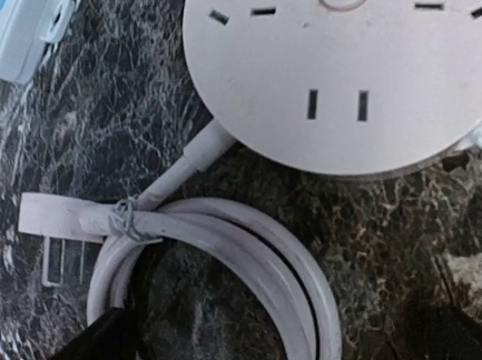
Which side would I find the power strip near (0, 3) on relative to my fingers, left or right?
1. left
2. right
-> 1. left
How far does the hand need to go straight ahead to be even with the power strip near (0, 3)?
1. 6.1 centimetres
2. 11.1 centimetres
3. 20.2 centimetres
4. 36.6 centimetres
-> 2. 11.1 centimetres
